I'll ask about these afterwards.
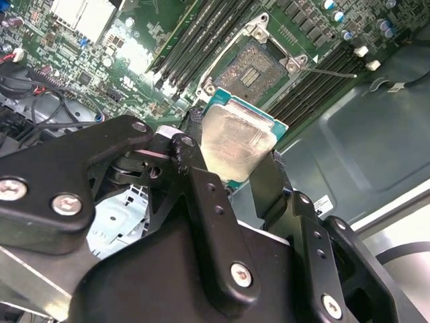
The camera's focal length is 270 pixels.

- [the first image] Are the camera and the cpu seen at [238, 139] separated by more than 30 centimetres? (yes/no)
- no
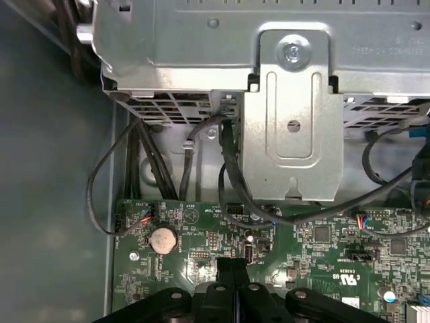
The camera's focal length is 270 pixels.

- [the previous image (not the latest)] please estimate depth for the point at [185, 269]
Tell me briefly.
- I'd say 6.5 centimetres.
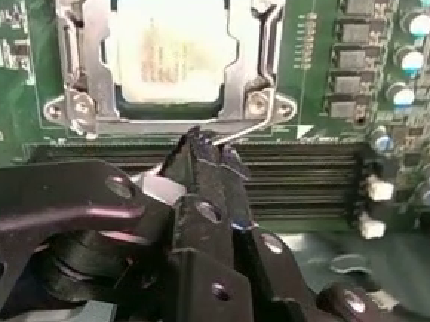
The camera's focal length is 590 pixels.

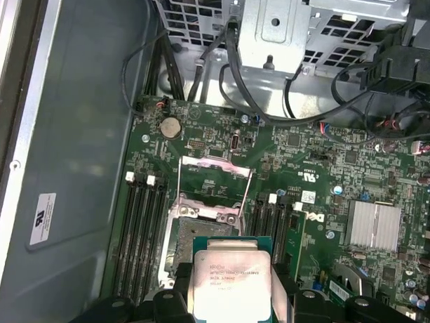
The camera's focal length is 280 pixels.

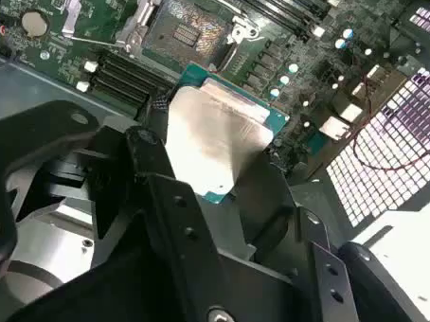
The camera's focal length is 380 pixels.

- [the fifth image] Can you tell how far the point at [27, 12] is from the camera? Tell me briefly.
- It's roughly 28.6 centimetres from the lens.
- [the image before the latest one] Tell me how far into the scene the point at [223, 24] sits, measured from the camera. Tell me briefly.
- The camera is 24.8 centimetres from the point at [223, 24].
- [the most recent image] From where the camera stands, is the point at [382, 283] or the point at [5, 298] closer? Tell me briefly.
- That's the point at [5, 298].
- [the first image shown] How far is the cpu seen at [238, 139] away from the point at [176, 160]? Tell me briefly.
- About 5.3 centimetres.
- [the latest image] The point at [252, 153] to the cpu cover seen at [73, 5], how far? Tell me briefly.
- Approximately 17.6 centimetres.
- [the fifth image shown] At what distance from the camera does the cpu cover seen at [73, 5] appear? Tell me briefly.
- Looks like 24.4 centimetres.
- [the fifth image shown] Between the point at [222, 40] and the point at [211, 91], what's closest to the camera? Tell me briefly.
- The point at [211, 91] is nearer the lens.
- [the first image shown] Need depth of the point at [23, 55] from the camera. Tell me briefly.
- Maybe 26.5 centimetres.
